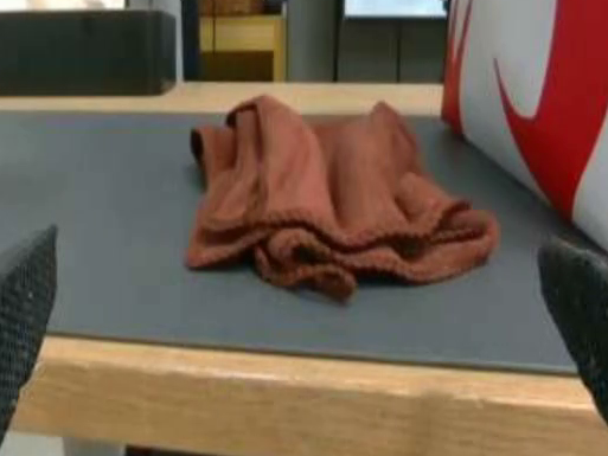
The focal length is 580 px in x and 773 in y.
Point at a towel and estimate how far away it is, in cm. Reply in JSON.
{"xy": [341, 223], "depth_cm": 24.6}
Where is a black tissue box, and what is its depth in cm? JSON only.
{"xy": [101, 51], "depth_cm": 72.3}
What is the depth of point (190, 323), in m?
0.203
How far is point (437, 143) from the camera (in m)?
0.452
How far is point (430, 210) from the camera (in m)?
0.243
